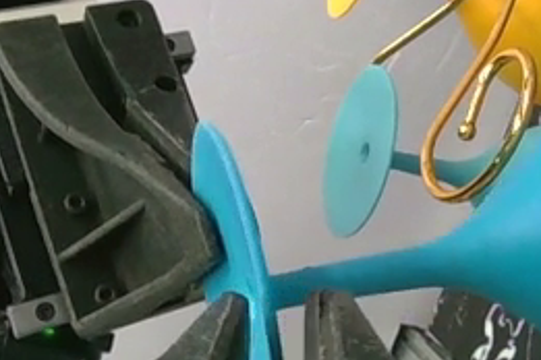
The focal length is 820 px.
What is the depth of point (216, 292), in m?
0.191
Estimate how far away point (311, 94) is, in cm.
86.0
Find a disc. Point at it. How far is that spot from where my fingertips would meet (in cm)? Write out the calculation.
Where the fingertips would meet: at (276, 302), depth: about 14.9 cm
Disc: at (363, 139), depth: about 35.3 cm
Forward = object depth - fingertip depth = 35.3 - 14.9 = 20.4 cm
Right of the fingertips: about 2.7 cm
Down from the fingertips: about -4.7 cm
Straight-line distance = sqrt(forward^2 + right^2 + down^2) = sqrt(20.4^2 + 2.7^2 + (-4.7)^2) = 21.1 cm
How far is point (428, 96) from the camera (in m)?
0.889
